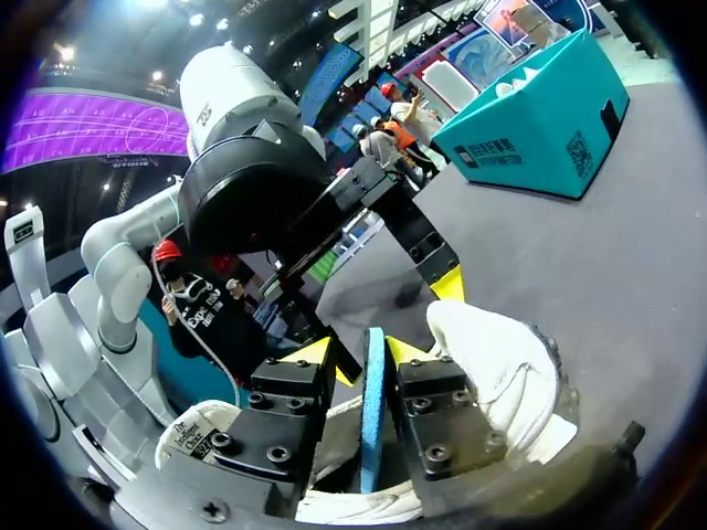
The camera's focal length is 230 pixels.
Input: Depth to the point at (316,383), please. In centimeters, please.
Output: 8cm
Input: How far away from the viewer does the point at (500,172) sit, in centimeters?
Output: 32cm
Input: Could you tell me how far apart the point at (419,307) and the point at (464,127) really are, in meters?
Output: 0.29m
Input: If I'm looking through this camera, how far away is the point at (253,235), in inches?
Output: 5in
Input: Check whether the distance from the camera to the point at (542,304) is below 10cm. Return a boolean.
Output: False
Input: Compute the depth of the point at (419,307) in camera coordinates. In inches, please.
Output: 13in
